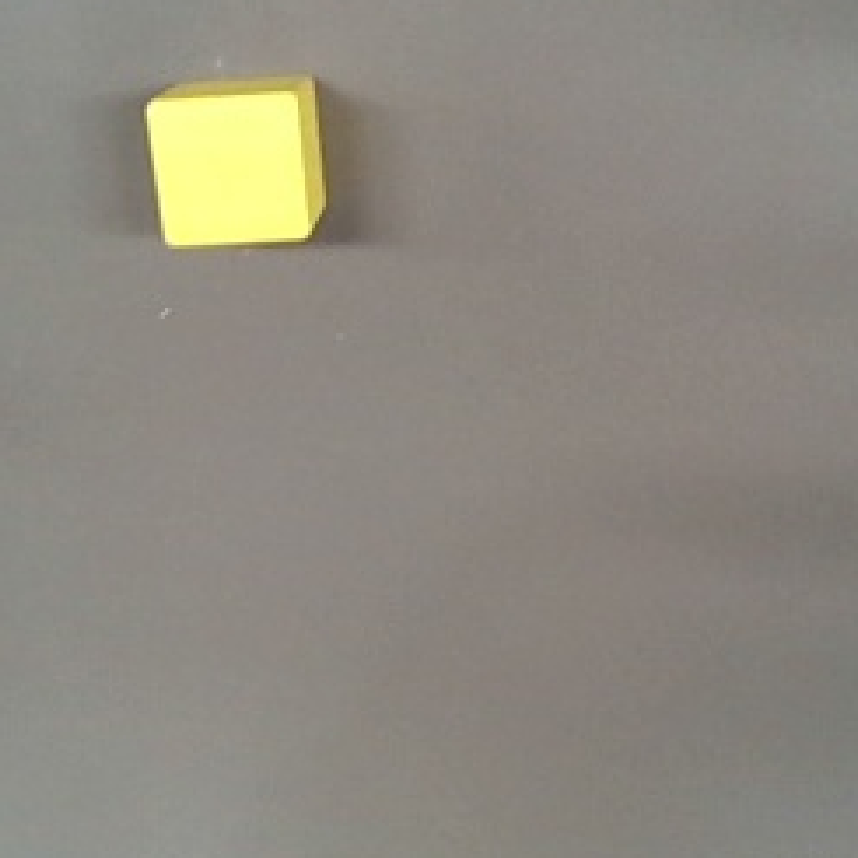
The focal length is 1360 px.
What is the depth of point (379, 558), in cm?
55.0
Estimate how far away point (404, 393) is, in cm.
52.6
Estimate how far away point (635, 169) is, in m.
0.494
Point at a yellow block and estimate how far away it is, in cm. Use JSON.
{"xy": [229, 141], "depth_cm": 44.6}
